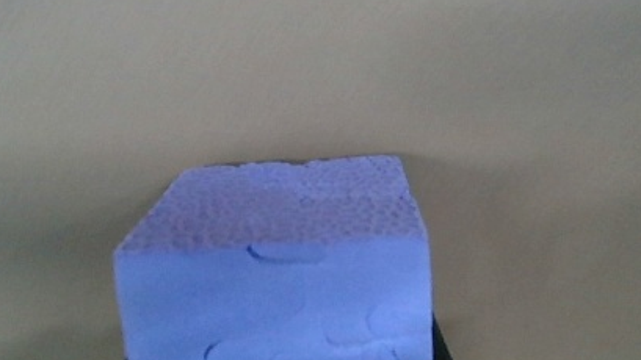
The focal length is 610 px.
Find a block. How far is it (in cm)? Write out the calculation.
Pixel: (273, 280)
Edge pixels: (125, 333), (430, 314)
Size in the image = √((430 − 125)² + (333 − 314)²) = 306 px
Physical size ≈ 5.7 cm
Depth = focal length × physical size ÷ size in the image = 610 × 5.7 ÷ 306 = 11.4 cm
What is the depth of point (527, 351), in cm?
18.0
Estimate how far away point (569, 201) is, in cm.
17.1
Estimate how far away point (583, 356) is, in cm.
18.0
